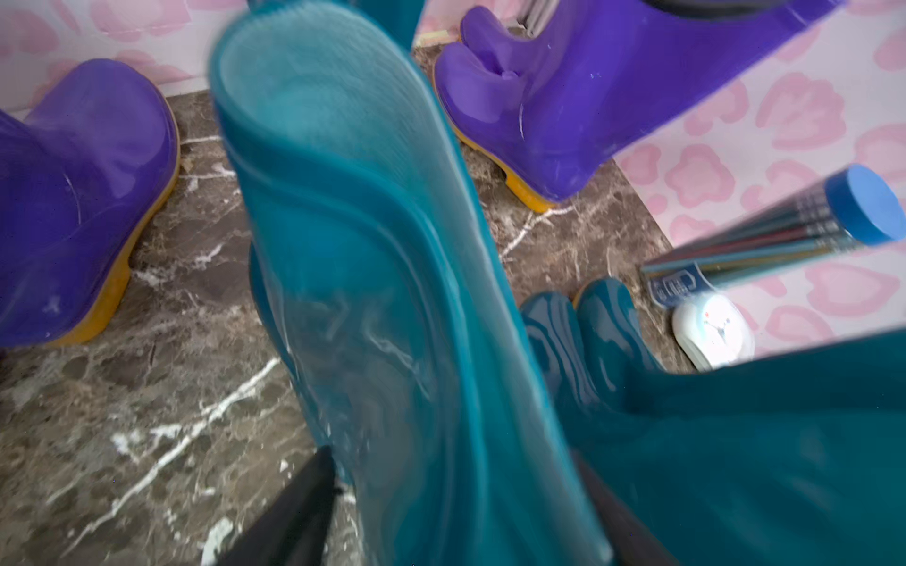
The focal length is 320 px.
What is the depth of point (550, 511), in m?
0.061
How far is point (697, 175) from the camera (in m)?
0.479
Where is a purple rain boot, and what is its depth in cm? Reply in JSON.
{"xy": [89, 158], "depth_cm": 24.0}
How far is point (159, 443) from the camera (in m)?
0.250
